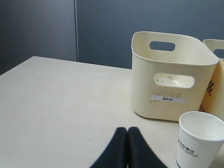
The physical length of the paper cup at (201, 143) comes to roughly 11 centimetres.
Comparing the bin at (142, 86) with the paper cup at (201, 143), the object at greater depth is the bin.
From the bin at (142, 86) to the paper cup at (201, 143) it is 18 centimetres.
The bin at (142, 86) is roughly 17 centimetres across.
